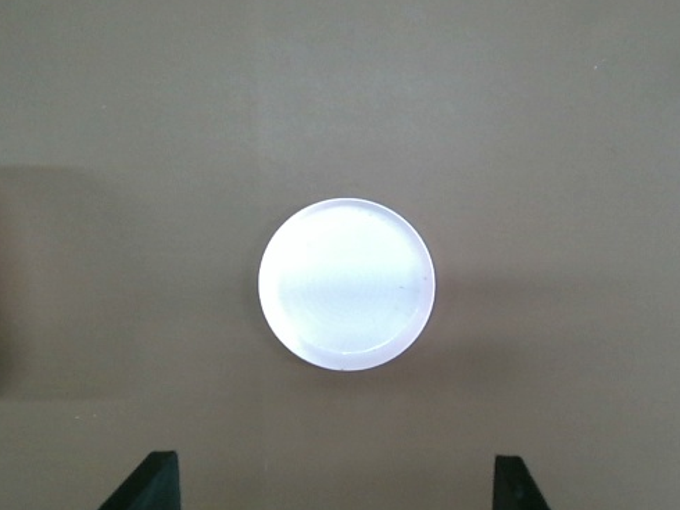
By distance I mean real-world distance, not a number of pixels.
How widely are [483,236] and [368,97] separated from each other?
0.189m

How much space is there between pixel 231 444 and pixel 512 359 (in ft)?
1.093

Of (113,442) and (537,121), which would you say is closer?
(537,121)

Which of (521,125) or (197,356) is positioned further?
(197,356)

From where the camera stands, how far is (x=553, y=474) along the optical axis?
59.6 cm

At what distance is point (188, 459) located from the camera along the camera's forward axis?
0.620 meters

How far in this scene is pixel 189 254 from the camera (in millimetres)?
589

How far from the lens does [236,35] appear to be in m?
0.557

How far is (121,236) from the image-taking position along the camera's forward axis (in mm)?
591

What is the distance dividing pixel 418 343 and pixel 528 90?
0.290 metres

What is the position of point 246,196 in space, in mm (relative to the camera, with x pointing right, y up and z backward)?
(-98, 62, -578)

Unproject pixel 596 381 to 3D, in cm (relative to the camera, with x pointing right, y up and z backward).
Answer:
(28.8, -14.3, -57.9)

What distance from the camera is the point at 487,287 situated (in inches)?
22.58

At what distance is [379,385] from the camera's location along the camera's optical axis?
595 mm

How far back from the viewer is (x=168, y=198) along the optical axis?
1.913 feet

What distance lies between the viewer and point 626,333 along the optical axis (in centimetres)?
57.0

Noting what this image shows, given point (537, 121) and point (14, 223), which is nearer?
point (537, 121)

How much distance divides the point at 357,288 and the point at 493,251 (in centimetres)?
15.2

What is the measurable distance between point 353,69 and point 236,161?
0.153 m

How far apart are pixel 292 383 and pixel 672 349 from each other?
1.400 ft

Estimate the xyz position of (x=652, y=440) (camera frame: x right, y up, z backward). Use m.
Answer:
(0.359, -0.213, -0.584)
